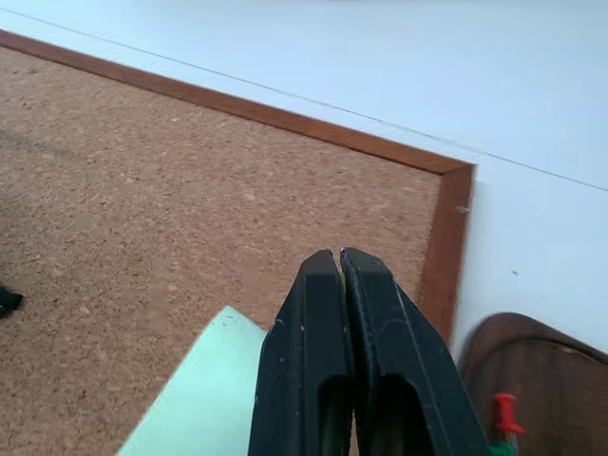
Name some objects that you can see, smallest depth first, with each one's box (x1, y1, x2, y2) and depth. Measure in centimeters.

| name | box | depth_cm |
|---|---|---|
| green paper | [119, 307, 265, 456] | 13.3 |
| red push pin | [494, 393, 524, 434] | 13.5 |
| brown wooden tray | [461, 314, 608, 456] | 14.9 |
| cork board | [0, 48, 441, 454] | 18.6 |

